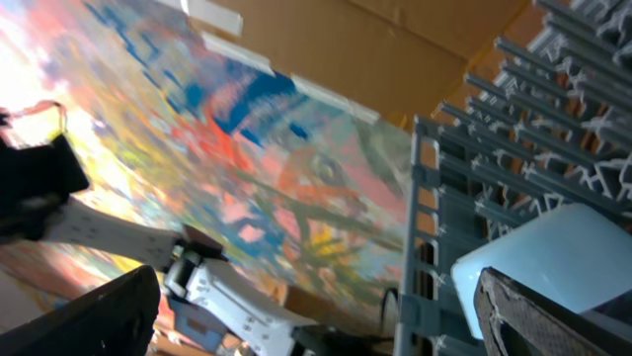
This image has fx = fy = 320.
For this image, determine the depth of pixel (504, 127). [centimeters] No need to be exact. 43 cm
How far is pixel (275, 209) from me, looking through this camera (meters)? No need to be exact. 1.18 m
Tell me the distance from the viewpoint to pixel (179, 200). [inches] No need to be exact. 51 in
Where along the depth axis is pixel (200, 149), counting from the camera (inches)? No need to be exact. 41 in
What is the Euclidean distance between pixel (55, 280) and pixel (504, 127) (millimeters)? 3299 mm
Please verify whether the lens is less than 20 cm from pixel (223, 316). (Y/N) N
